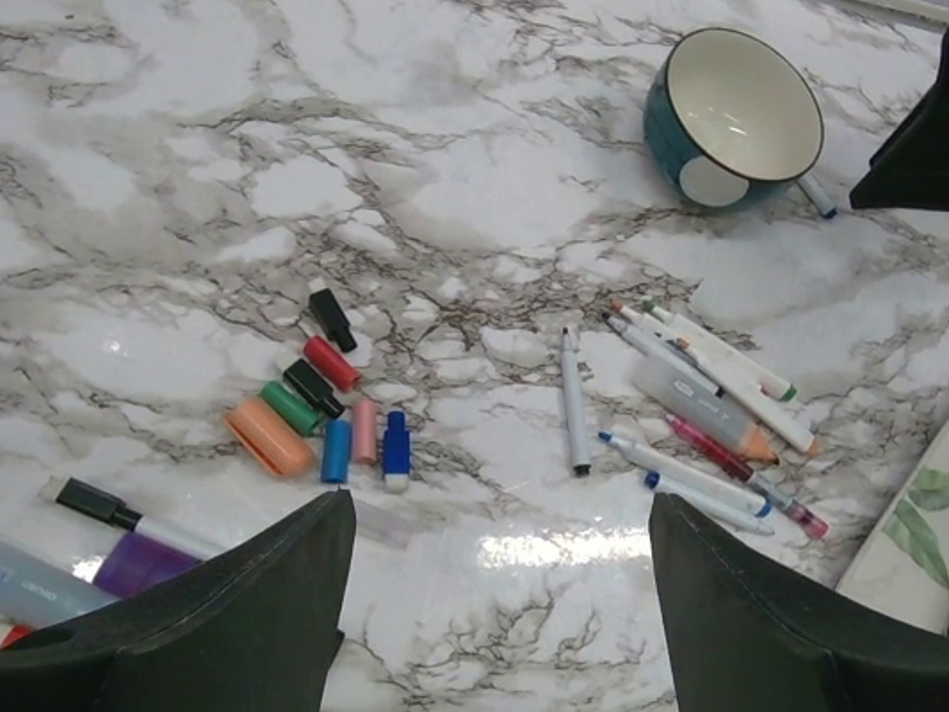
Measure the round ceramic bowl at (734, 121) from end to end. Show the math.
Real span ≈ 11.0 cm
Opposite edges: (672, 50), (783, 189)
Span in pixels = √((783 − 672)² + (189 − 50)²) = 178 px
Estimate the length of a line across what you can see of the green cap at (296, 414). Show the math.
Real span ≈ 3.2 cm
Opposite edges: (264, 389), (316, 429)
Span in pixels = √((316 − 264)² + (429 − 389)²) = 66 px
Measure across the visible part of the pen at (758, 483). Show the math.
Real span ≈ 12.0 cm
Opposite edges: (668, 415), (825, 534)
Span in pixels = √((825 − 668)² + (534 − 415)²) = 197 px
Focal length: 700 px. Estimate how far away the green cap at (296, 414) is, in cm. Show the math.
Distance from the camera = focal length × real span ÷ span in pixels = 700 × 3.2 ÷ 66 = 33.9 cm
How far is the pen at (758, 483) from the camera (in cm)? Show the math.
Distance from the camera = focal length × real span ÷ span in pixels = 700 × 12.0 ÷ 197 = 42.6 cm
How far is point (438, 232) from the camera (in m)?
0.41
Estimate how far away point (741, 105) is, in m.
0.48
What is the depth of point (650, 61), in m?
0.50
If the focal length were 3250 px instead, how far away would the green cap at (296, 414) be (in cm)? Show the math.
Distance from the camera = focal length × real span ÷ span in pixels = 3250 × 3.2 ÷ 66 = 157.6 cm
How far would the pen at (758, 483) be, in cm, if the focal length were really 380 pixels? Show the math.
Distance from the camera = focal length × real span ÷ span in pixels = 380 × 12.0 ÷ 197 = 23.1 cm
